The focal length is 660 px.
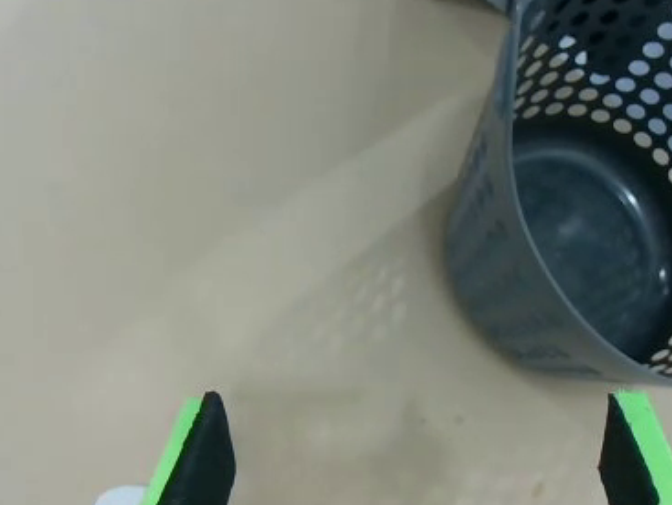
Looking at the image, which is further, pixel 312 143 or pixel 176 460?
pixel 312 143

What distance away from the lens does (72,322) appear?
1.470 feet

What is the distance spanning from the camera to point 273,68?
0.51m

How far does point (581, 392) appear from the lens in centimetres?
47.3

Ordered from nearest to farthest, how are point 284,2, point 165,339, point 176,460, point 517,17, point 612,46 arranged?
point 176,460 < point 517,17 < point 612,46 < point 165,339 < point 284,2

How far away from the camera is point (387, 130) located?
0.51 meters

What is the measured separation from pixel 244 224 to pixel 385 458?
7.61 inches

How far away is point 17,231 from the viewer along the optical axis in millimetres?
459

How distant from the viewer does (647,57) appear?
0.39 m

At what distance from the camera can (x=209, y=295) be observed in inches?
18.27

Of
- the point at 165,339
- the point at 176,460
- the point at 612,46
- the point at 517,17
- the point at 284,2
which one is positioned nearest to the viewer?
the point at 176,460

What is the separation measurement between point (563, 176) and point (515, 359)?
0.15 meters

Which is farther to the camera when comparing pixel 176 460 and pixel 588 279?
pixel 588 279

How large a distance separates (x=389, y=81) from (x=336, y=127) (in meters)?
0.06

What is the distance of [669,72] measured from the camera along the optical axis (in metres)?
0.39

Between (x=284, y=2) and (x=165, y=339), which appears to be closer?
(x=165, y=339)

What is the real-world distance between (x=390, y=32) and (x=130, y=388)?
0.35 meters

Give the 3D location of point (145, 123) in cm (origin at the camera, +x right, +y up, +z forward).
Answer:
(-14.7, 9.6, 49.0)

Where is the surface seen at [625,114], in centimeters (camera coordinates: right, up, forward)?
(21.2, 10.2, 45.3)

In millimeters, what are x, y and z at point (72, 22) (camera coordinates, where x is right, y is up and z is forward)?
(-225, 187, 506)

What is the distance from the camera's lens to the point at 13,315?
44.4cm

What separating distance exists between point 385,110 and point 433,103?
4.0cm
